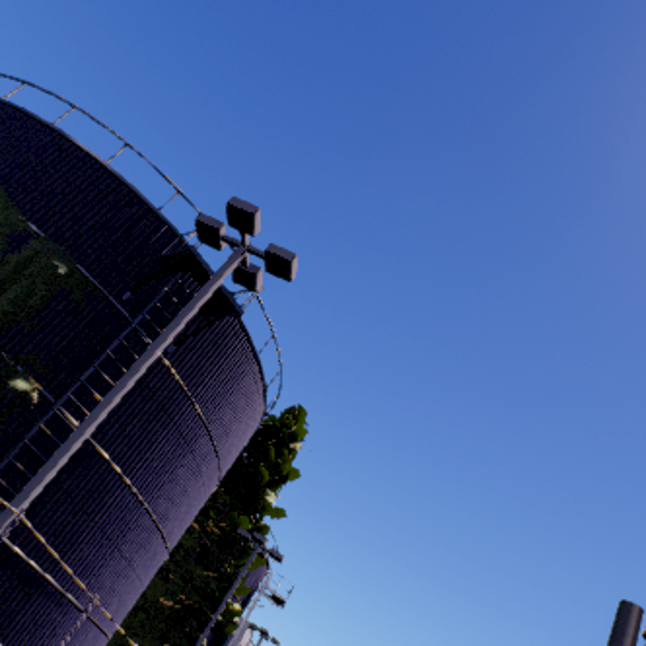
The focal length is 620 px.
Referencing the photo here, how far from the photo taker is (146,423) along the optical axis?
1734 cm

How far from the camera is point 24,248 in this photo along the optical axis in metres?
15.6

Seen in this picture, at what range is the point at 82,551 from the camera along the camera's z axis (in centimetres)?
1603

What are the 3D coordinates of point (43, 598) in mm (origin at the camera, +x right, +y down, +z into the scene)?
(-7187, 7010, 15179)

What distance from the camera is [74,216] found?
1664cm

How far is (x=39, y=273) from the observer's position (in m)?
15.5

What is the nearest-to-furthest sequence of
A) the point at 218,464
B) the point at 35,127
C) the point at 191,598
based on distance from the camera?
the point at 35,127 < the point at 218,464 < the point at 191,598

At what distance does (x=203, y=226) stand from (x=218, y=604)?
21.3 metres

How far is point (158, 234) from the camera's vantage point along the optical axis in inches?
706

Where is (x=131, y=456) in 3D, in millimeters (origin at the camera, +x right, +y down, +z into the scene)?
(-5484, 3736, 17006)

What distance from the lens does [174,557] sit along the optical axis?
30.1m

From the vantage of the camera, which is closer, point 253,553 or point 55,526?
point 55,526

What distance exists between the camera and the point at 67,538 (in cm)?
1553

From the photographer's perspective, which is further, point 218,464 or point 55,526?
point 218,464

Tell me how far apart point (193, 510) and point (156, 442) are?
15.4 feet

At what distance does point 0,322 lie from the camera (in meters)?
14.8

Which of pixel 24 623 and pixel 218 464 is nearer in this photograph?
pixel 24 623

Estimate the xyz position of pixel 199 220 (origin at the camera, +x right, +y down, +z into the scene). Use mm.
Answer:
(-2756, -2225, 13209)

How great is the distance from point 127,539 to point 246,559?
14.2 metres

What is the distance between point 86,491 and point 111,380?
2985 mm

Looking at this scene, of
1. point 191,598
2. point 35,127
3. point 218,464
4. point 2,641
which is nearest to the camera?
point 2,641

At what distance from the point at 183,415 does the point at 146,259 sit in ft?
15.8

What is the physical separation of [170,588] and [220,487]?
204 inches
